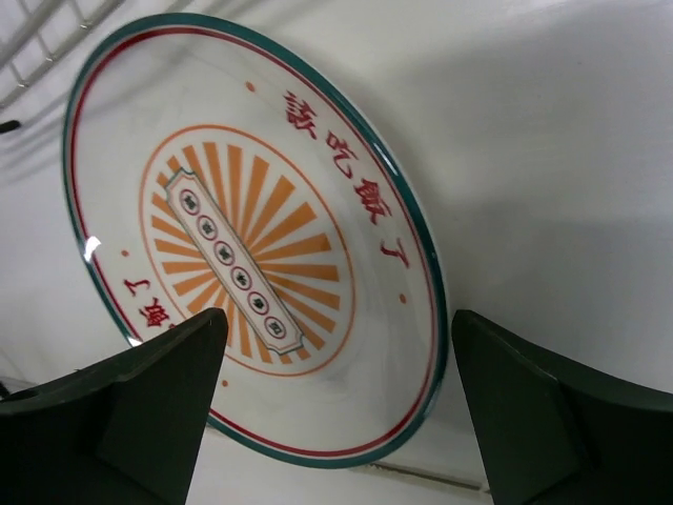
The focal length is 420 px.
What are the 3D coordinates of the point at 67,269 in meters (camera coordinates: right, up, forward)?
(-0.195, -0.009, 0.289)

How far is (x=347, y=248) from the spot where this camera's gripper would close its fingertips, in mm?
25

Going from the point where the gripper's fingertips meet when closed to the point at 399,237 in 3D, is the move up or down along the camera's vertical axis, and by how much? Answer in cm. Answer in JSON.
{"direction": "up", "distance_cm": 2.8}

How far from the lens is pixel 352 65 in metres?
0.130

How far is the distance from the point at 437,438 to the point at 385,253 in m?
0.093

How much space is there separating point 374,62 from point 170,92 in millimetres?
80

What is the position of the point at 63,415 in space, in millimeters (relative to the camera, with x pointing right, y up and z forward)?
(-43, -24, 63)

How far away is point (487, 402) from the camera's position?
115 millimetres

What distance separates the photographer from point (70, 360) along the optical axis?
1.176 ft

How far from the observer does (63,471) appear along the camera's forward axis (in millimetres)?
63

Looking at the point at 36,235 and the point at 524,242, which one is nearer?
the point at 524,242

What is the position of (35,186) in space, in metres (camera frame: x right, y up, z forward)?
(-0.198, 0.045, 0.263)

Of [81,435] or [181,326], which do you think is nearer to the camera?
[81,435]

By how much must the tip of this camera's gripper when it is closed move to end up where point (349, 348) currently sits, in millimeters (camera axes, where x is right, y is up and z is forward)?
(5, -17, 25)

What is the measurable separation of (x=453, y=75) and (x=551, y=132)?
31 millimetres

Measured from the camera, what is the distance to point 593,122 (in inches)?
4.15

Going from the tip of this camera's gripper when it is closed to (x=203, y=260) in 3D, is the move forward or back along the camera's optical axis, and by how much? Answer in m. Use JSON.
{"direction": "forward", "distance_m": 0.051}

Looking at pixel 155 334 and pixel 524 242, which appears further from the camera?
pixel 155 334

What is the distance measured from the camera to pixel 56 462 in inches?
2.41

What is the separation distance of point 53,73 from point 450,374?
23.8 cm

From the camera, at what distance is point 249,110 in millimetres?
144

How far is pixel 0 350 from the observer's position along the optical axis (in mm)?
449

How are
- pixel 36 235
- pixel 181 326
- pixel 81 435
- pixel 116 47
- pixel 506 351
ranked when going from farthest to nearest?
pixel 36 235 > pixel 116 47 > pixel 181 326 > pixel 506 351 > pixel 81 435

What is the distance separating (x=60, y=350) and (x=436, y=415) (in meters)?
0.346

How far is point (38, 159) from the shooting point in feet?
0.813

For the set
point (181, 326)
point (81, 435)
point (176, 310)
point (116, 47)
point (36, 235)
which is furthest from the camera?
point (36, 235)

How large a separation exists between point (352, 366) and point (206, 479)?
0.217 m
